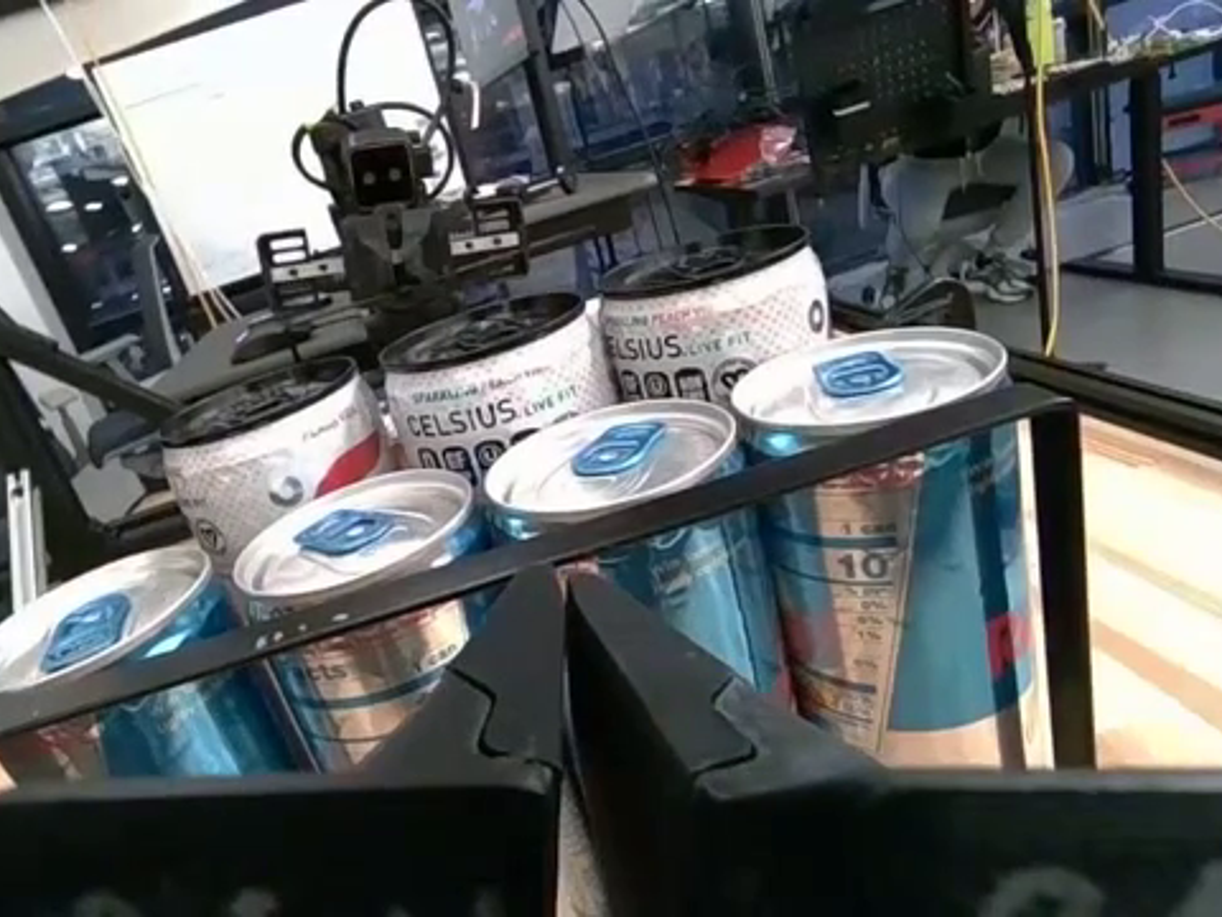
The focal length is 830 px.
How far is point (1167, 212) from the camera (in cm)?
348.7
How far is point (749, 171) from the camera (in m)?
2.743
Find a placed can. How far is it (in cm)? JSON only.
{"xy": [495, 370], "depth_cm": 19.1}
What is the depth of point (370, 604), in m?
0.142
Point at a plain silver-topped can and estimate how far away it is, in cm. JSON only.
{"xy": [143, 607], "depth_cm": 17.2}
